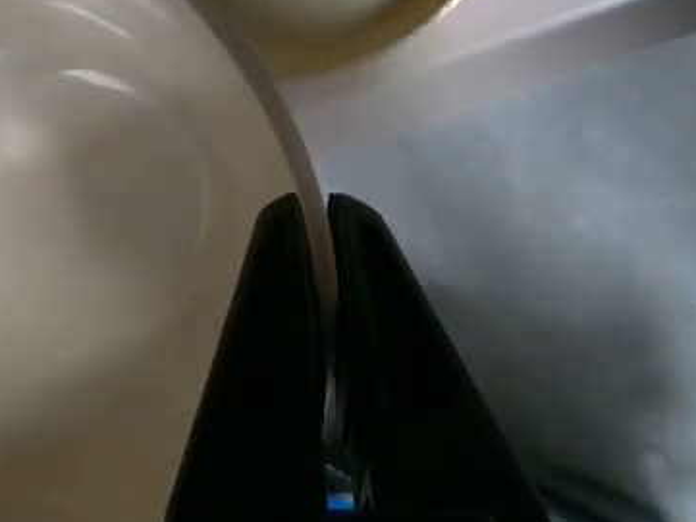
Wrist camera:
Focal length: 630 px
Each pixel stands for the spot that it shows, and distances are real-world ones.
need distance the spot at pixel (x=521, y=330) to the spot at pixel (x=515, y=366) 38 mm
What is the distance between the camera and the spot at pixel (x=695, y=255)? 587 mm
Depth to the spot at pixel (x=521, y=330), please. 642 mm
